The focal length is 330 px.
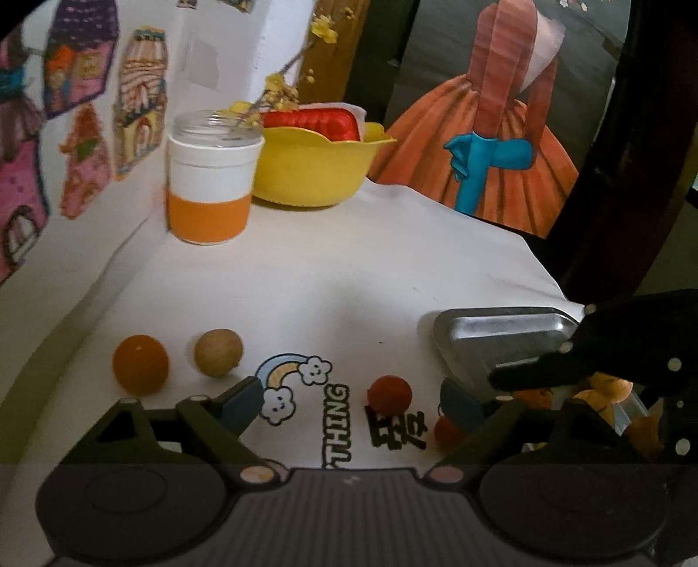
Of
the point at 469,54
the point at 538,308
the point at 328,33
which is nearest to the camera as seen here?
the point at 328,33

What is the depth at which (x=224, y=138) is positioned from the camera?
216mm

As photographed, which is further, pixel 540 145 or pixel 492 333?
pixel 540 145

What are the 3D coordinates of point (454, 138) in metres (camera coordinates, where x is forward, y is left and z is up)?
(0.668, -0.242, 0.390)

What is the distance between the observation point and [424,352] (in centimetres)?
23.0

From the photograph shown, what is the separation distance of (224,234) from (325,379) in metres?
0.162

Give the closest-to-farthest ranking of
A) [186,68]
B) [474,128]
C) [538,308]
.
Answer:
1. [186,68]
2. [538,308]
3. [474,128]

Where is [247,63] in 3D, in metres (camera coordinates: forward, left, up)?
(0.338, 0.144, 0.330)

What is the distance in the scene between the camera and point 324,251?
0.302m

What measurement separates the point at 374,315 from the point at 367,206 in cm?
22.0

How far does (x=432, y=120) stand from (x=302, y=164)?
504mm

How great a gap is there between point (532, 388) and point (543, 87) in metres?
0.809

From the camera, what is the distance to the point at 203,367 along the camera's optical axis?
157mm

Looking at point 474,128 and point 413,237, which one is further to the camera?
point 474,128

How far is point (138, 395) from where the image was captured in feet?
0.455

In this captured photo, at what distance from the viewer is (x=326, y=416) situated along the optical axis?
0.555ft

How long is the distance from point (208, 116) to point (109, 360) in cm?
21.2

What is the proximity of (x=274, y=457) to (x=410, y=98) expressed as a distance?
0.721 metres

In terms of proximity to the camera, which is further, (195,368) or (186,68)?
(186,68)

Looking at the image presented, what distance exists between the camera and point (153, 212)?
0.234 meters

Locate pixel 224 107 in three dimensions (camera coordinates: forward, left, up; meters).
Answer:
(0.324, 0.156, 0.241)

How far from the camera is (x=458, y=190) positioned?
2.484 feet

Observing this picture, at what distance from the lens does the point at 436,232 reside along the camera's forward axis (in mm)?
408
